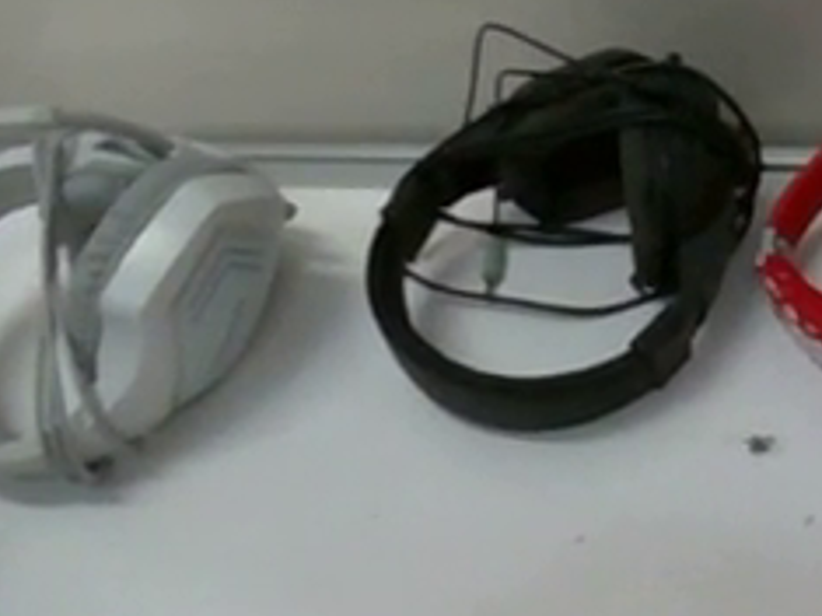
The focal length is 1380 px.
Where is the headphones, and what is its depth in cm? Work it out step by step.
Location: (166, 232)
Edge pixels: (14, 475), (131, 123)
Size in pixels = sqrt((131 - 14)^2 + (475 - 123)^2) = 371 px
Physical size: about 16.9 cm
Depth = focal length * physical size / size in pixels = 1380 * 16.9 / 371 = 62.9 cm
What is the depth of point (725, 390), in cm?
55.7
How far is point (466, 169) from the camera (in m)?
0.622
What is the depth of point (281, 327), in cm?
66.2
